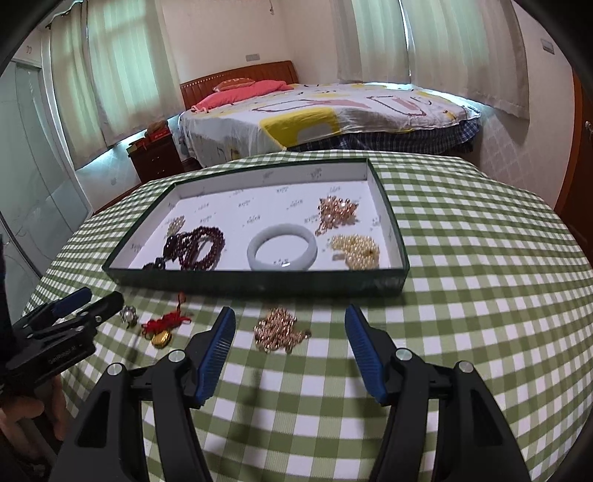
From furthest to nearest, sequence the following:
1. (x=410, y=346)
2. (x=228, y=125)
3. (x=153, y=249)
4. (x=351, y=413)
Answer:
(x=228, y=125), (x=153, y=249), (x=410, y=346), (x=351, y=413)

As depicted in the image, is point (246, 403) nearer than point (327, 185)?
Yes

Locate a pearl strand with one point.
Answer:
(357, 249)

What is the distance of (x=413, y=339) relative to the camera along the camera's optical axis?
0.459ft

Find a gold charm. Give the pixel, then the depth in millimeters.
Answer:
(165, 335), 171 millimeters

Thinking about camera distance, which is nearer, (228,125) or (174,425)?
(174,425)

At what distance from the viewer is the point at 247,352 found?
0.157 metres

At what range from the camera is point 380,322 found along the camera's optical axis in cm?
15.7

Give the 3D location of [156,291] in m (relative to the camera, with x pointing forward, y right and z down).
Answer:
(0.219, -0.147, 0.041)

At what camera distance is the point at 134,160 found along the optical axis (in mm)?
1604

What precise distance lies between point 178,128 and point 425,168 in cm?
238.5

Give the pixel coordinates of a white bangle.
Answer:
[282, 247]

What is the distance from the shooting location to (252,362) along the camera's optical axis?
5.93 inches

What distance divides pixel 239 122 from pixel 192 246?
476 millimetres

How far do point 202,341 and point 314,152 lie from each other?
48.6cm

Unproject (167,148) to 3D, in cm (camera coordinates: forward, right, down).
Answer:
(173.4, -113.0, -99.2)

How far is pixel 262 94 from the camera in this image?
5.619 ft

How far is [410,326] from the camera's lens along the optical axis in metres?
0.148

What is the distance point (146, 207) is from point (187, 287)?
309 millimetres

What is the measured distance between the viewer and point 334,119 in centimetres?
51.9
